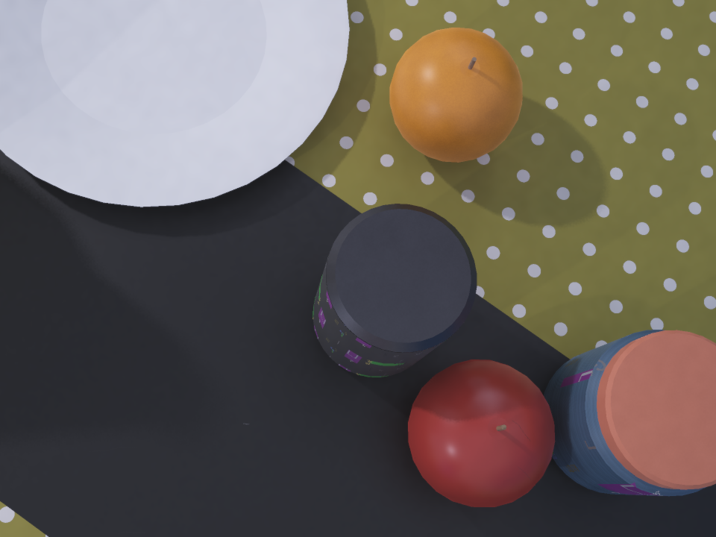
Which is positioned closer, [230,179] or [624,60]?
[230,179]

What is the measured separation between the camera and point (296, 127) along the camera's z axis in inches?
20.70

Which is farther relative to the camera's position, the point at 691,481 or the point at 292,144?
the point at 292,144

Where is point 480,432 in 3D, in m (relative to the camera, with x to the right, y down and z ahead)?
(0.062, 0.083, 0.439)

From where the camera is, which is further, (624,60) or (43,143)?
(624,60)

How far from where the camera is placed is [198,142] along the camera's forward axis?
526 millimetres

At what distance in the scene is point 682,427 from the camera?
16.71 inches

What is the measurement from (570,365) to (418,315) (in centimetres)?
13.2

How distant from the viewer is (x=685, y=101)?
581 mm

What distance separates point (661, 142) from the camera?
0.571 m

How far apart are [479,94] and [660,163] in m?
0.156

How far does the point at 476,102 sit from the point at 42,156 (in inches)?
9.95

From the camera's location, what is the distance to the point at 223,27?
0.551 metres

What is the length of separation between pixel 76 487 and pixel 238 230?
0.173 m

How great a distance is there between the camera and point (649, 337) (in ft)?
1.425

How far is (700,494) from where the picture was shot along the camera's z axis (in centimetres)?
51.8

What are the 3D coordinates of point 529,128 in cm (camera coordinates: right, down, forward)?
(11.1, -9.1, 56.3)
